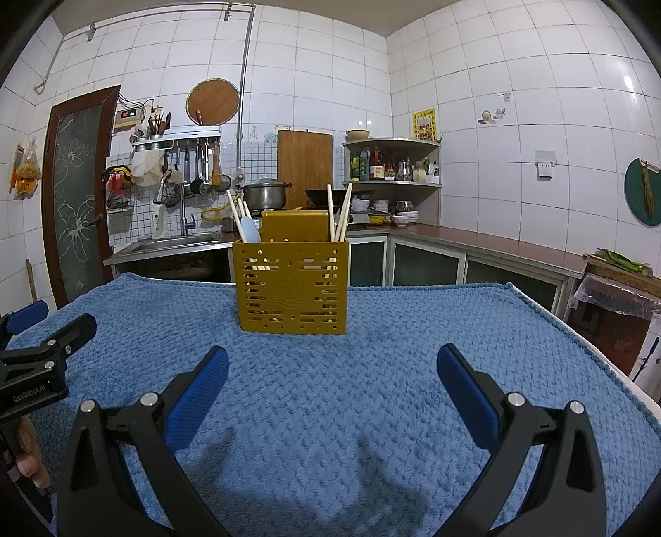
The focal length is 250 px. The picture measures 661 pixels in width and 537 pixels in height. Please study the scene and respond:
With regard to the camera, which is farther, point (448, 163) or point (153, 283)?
point (448, 163)

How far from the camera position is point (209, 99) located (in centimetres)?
124.3

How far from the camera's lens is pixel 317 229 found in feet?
1.254

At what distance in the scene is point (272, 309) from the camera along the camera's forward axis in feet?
1.100

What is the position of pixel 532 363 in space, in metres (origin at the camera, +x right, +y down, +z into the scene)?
(0.262, 0.120, 0.238)

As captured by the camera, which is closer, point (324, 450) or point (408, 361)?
point (324, 450)

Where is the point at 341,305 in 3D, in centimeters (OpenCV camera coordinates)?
(1.3, 4.5, 33.6)

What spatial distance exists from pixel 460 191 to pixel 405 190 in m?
0.481

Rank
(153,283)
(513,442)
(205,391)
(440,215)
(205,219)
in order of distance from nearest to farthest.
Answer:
(513,442)
(205,391)
(153,283)
(205,219)
(440,215)

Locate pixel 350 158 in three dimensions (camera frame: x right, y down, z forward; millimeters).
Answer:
(149, -881, 1857)

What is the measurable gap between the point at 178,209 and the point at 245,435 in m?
1.566

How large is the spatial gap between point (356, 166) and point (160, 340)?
1837 mm

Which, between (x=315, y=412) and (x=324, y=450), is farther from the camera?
(x=315, y=412)

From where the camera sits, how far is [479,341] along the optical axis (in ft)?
1.011

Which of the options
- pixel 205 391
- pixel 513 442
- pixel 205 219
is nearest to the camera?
pixel 513 442

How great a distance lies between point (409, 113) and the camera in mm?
1795

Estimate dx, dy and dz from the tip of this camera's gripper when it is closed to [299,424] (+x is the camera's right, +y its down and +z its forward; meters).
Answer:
(-0.029, 0.096, 0.062)

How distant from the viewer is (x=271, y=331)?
1.129 feet

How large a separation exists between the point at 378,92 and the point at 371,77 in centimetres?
16.9

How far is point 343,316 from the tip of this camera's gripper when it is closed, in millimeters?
214

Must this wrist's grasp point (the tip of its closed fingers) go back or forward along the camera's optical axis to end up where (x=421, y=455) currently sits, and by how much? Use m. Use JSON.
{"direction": "forward", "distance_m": 0.023}

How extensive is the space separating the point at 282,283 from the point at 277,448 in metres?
0.206

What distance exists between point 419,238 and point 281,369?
3.794 ft

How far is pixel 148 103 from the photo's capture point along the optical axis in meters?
1.039

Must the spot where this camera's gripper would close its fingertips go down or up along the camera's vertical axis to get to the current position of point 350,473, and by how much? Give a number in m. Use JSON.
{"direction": "down", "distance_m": 0.111}

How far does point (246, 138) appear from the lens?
1462 mm

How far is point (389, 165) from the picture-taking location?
1.793 metres
